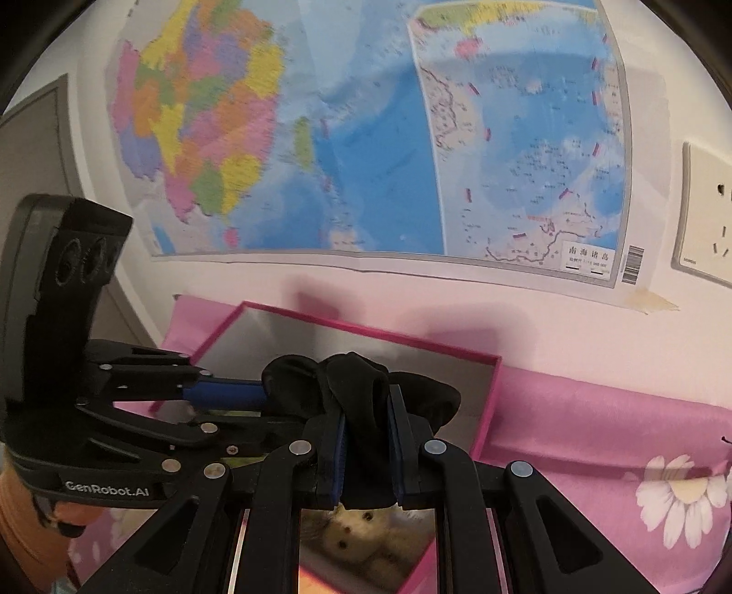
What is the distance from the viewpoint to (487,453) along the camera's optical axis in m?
0.216

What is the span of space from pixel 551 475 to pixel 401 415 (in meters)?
0.199

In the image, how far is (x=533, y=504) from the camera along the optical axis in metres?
0.050

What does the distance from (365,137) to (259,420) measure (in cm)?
19.2

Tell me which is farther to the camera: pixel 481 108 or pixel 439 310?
pixel 439 310

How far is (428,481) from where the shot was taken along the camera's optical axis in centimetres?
6.8

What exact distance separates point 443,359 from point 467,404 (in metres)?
0.055

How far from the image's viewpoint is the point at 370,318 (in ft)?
0.963

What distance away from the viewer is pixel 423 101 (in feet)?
0.446

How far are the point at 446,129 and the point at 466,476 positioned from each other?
0.598 feet

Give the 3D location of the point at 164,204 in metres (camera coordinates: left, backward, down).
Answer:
(0.369, -0.379, -0.214)

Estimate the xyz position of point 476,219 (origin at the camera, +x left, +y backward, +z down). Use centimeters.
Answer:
(-7.4, -17.3, -7.0)

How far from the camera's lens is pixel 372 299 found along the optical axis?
27.5 cm

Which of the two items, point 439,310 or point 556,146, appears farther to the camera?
point 439,310

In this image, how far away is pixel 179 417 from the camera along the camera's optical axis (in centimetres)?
23.6

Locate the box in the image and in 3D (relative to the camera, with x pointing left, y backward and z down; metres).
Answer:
[366, 342], at (0.002, -0.240, 0.018)

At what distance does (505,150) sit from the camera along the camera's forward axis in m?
0.133

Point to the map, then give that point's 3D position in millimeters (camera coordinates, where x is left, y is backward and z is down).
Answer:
[366,136], at (1, -170, -132)

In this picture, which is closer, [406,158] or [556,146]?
[556,146]
